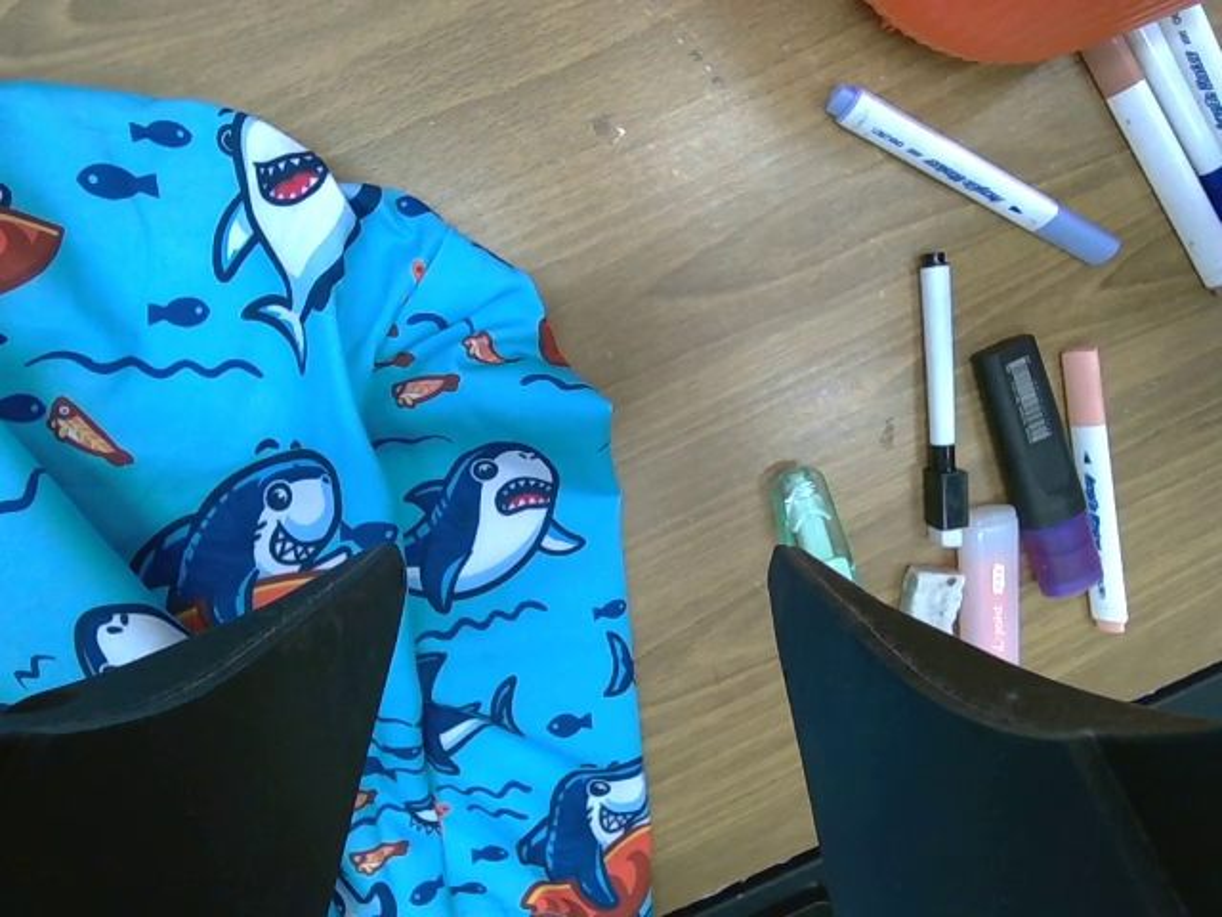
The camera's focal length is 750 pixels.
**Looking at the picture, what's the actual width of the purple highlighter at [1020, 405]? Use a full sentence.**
The real width of the purple highlighter at [1020, 405] is roughly 1.0 inches.

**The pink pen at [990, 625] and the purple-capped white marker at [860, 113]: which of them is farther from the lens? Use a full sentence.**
Comparing the purple-capped white marker at [860, 113] and the pink pen at [990, 625], the more distant object is the pink pen.

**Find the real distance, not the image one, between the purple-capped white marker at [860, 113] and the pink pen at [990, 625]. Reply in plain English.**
Straight-line distance, the purple-capped white marker at [860, 113] to the pink pen at [990, 625]: 7.9 inches.

